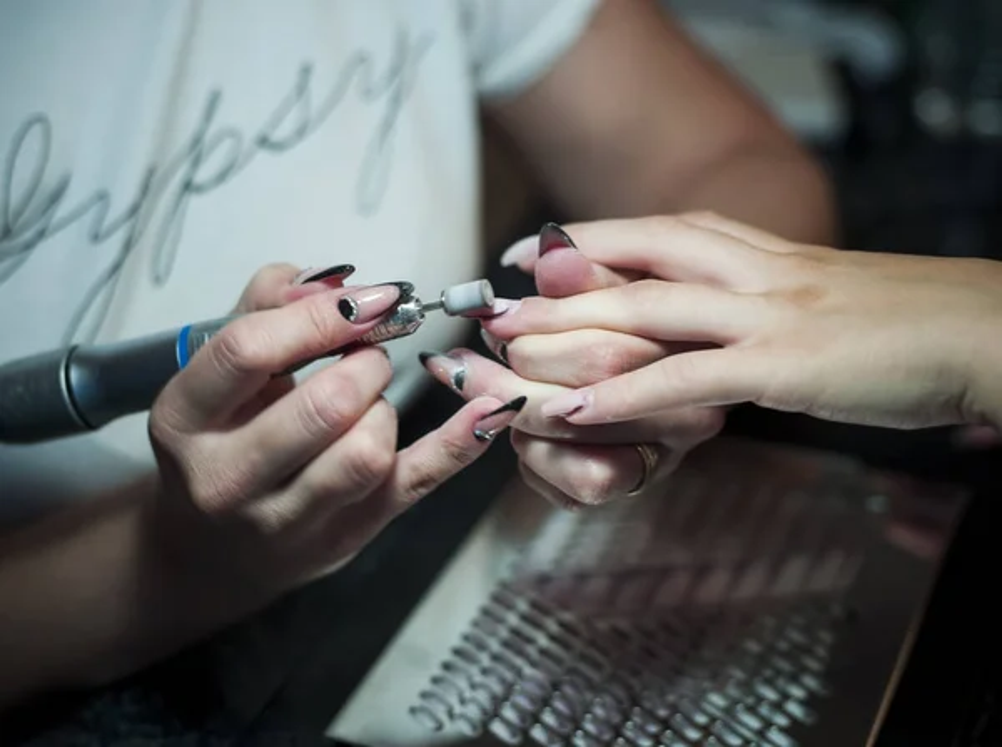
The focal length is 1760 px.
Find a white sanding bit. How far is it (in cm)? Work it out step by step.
Location: (465, 299)
Opposite edges: (421, 308), (493, 293)
Apparent span = √((493 − 421)² + (308 − 293)²) = 74 px
Real span ≈ 2.3 cm
Depth = focal length × real span / apparent span = 1760 × 2.3 / 74 = 54.7 cm
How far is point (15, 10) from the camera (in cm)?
55.9
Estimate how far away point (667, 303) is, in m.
0.559
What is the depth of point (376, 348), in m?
0.536
